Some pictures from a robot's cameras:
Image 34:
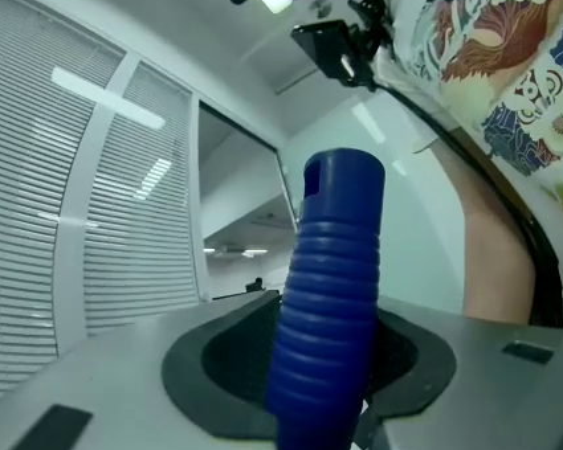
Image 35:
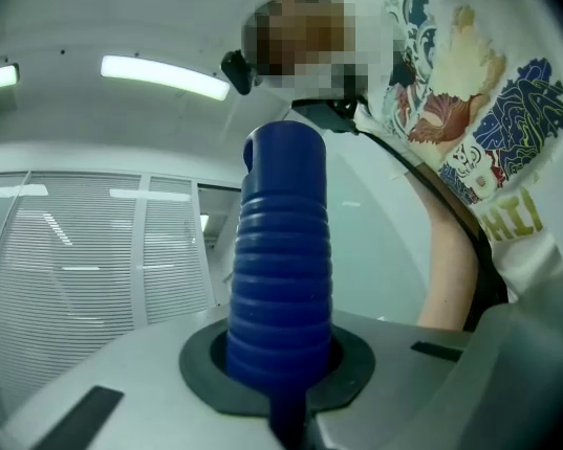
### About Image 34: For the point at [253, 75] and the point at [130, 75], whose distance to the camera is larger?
point at [253, 75]

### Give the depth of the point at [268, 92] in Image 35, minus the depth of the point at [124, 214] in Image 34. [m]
1.44

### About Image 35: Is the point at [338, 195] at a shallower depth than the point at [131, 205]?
no

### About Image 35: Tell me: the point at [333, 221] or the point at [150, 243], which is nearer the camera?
point at [150, 243]

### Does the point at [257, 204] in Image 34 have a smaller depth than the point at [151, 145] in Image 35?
no

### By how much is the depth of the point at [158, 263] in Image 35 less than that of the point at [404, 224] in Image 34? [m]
0.40

